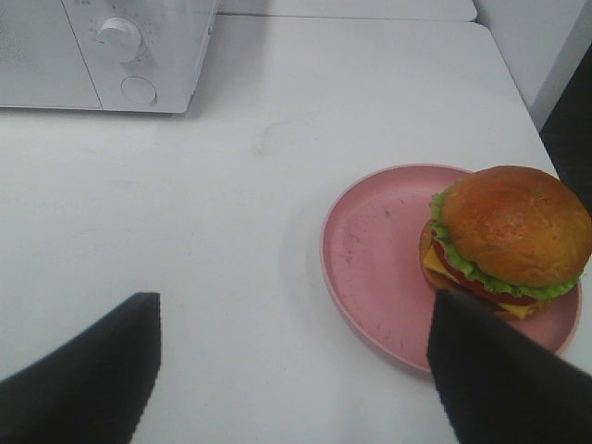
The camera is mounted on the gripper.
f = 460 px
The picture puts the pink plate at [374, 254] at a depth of 40.5 cm.
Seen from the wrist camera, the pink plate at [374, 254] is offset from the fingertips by 7.4 cm right.
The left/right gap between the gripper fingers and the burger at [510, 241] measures 14.4 cm right.
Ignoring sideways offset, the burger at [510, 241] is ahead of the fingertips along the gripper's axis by 17.3 cm.
